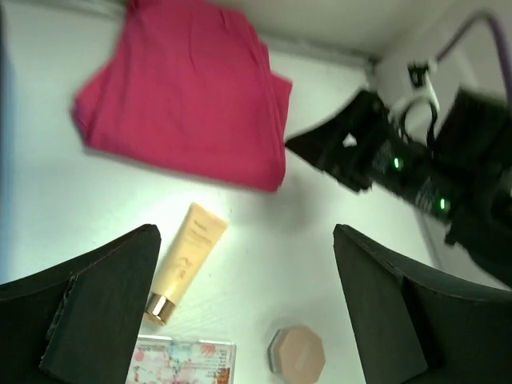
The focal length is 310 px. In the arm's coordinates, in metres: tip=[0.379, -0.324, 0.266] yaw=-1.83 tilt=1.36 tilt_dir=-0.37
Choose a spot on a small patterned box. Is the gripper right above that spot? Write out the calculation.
Small patterned box: at (184, 364)
Spot straight below the gripper: (156, 291)
Offset right in the image ≈ 0.041 m
Offset up in the image ≈ -0.069 m
Image right, in the arm's axes = (cos(yaw), sin(yaw)) = (cos(-1.83), sin(-1.83)) = (-0.256, -0.967)
Image up, in the arm's axes = (-sin(yaw), cos(yaw)) = (0.967, -0.256)
Move = offset right × image right + offset up × image up = 0.041 × (-0.256, -0.967) + (-0.069) × (0.967, -0.256) = (-0.077, -0.022) m
Target = tip + move = (0.379, -0.324) + (-0.077, -0.022) = (0.302, -0.346) m
Distance to move = √((-0.077)² + (-0.022)²) = 0.080 m
Lined up (within 0.02 m)? 0.080 ≥ 0.02, so no
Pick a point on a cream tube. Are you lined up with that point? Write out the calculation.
Cream tube: at (186, 260)
Spot straight below the gripper: (156, 291)
Offset right in the image ≈ 0.029 m
Offset up in the image ≈ 0.036 m
Image right, in the arm's axes = (cos(yaw), sin(yaw)) = (cos(-1.83), sin(-1.83)) = (-0.256, -0.967)
Image up, in the arm's axes = (-sin(yaw), cos(yaw)) = (0.967, -0.256)
Move = offset right × image right + offset up × image up = 0.029 × (-0.256, -0.967) + 0.036 × (0.967, -0.256) = (0.027, -0.037) m
Target = tip + move = (0.379, -0.324) + (0.027, -0.037) = (0.406, -0.361) m
Distance to move = √(0.027² + (-0.037)²) = 0.046 m
Lined up (within 0.02 m)? 0.046 ≥ 0.02, so no
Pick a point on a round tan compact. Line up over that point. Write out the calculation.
Round tan compact: at (298, 354)
Spot straight below the gripper: (156, 291)
Offset right in the image ≈ 0.171 m
Offset up in the image ≈ -0.060 m
Image right, in the arm's axes = (cos(yaw), sin(yaw)) = (cos(-1.83), sin(-1.83)) = (-0.256, -0.967)
Image up, in the arm's axes = (-sin(yaw), cos(yaw)) = (0.967, -0.256)
Move = offset right × image right + offset up × image up = 0.171 × (-0.256, -0.967) + (-0.060) × (0.967, -0.256) = (-0.102, -0.150) m
Target = tip + move = (0.379, -0.324) + (-0.102, -0.150) = (0.277, -0.474) m
Distance to move = √((-0.102)² + (-0.150)²) = 0.181 m
Lined up already (within 0.02 m)? 0.181 ≥ 0.02, so no
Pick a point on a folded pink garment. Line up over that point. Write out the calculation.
Folded pink garment: at (188, 88)
Spot straight below the gripper: (156, 291)
Offset right in the image ≈ 0.004 m
Offset up in the image ≈ 0.260 m
Image right, in the arm's axes = (cos(yaw), sin(yaw)) = (cos(-1.83), sin(-1.83)) = (-0.256, -0.967)
Image up, in the arm's axes = (-sin(yaw), cos(yaw)) = (0.967, -0.256)
Move = offset right × image right + offset up × image up = 0.004 × (-0.256, -0.967) + 0.260 × (0.967, -0.256) = (0.250, -0.070) m
Target = tip + move = (0.379, -0.324) + (0.250, -0.070) = (0.629, -0.394) m
Distance to move = √(0.250² + (-0.070)²) = 0.260 m
Lined up already (within 0.02 m)? 0.260 ≥ 0.02, so no
